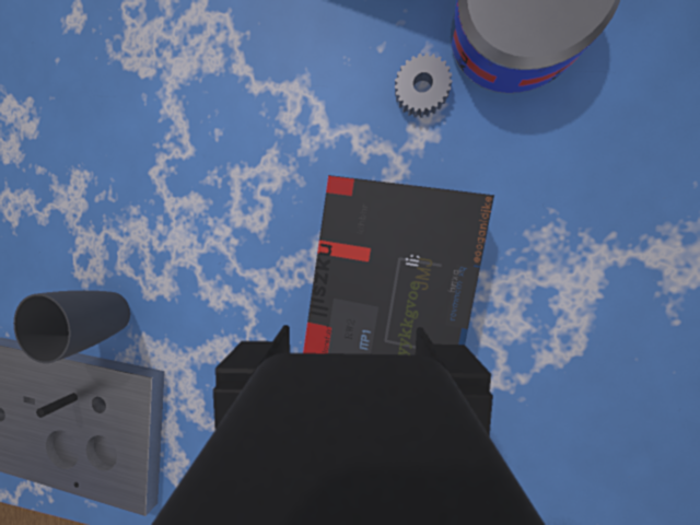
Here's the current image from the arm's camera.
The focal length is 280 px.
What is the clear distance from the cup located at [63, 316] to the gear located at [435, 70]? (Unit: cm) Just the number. 27.9
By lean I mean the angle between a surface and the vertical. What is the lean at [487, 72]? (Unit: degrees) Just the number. 0
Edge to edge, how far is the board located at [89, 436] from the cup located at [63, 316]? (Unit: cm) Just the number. 2.4
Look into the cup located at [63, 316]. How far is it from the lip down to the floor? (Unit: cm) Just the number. 5.0
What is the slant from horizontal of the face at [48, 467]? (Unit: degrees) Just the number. 1
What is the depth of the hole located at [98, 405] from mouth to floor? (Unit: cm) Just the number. 0.9
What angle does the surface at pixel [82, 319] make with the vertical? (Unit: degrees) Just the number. 3
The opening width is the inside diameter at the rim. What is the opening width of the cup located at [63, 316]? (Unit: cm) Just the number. 4.9
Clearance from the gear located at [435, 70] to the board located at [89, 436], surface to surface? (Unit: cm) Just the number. 29.5
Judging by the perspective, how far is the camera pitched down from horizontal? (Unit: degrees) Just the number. 79
